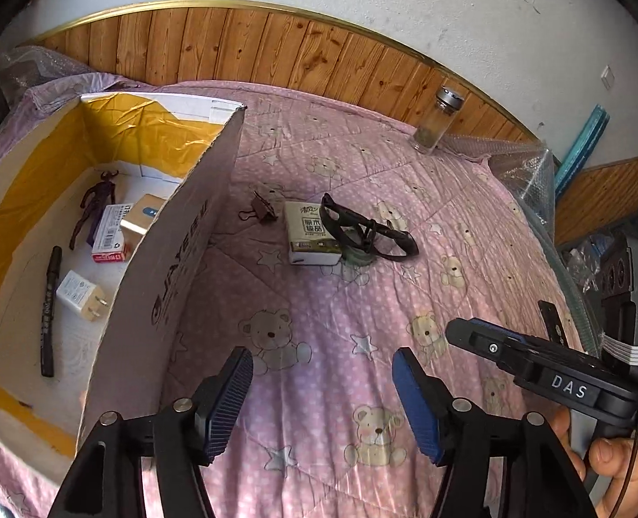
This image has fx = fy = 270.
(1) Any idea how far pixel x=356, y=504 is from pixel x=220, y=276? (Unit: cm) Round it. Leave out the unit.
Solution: 24
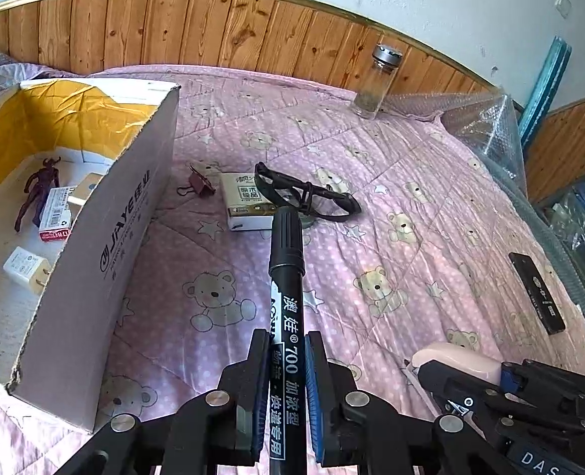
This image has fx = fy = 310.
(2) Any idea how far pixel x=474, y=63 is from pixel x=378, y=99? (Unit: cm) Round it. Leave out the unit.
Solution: 41
